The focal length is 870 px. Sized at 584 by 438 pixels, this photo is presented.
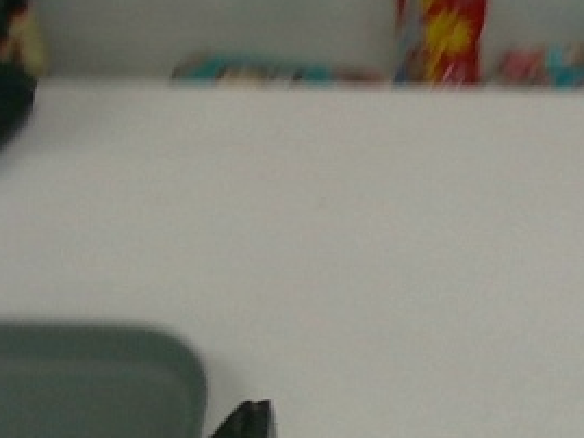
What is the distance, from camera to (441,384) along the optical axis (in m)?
0.332

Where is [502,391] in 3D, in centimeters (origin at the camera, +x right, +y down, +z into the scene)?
(8.2, 6.7, 32.8)

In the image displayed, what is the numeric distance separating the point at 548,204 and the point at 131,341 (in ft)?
0.678

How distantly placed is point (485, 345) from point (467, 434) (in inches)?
1.78

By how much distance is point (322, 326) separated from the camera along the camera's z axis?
358 millimetres

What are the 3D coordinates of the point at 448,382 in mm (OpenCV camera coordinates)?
(61, 64, 332)

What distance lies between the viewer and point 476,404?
324 mm

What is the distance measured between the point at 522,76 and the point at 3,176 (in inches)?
24.89

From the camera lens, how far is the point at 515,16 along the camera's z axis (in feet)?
3.018

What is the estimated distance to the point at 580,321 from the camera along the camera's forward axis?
353 millimetres

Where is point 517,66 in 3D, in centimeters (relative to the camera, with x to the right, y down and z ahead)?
(24.9, -16.9, 93.2)

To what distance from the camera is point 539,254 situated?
387 millimetres

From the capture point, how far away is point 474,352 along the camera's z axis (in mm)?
344

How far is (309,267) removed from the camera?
386 mm

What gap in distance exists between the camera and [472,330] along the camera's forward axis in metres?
0.353
